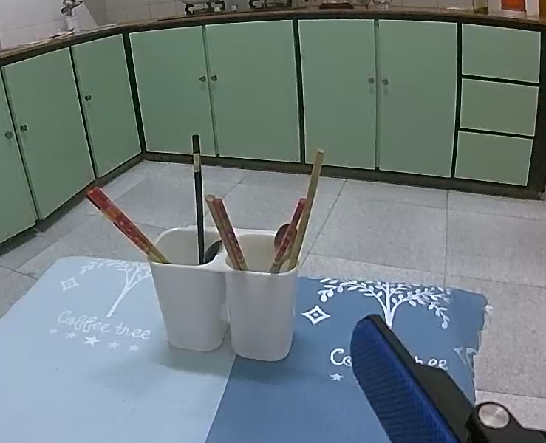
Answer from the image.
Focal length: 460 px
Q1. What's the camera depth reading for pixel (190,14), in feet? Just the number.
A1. 7.3

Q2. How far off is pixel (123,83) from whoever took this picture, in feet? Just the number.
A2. 7.3

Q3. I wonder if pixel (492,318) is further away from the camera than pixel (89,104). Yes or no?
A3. No.

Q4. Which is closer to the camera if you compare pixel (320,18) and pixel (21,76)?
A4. pixel (21,76)

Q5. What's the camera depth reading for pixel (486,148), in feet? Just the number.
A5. 6.1

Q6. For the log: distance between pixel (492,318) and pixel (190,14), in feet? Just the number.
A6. 6.6

